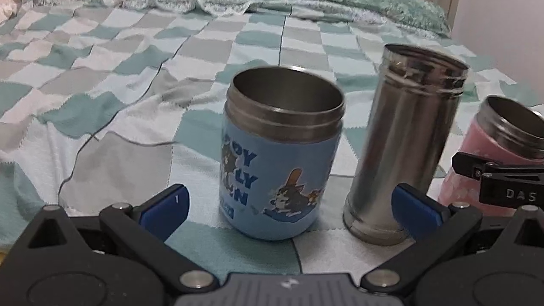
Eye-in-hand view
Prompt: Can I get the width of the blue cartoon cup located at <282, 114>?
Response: About 7.3 cm

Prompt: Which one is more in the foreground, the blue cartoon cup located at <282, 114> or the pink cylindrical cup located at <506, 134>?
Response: The blue cartoon cup

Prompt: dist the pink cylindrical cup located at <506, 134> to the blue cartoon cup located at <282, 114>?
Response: About 17.7 cm

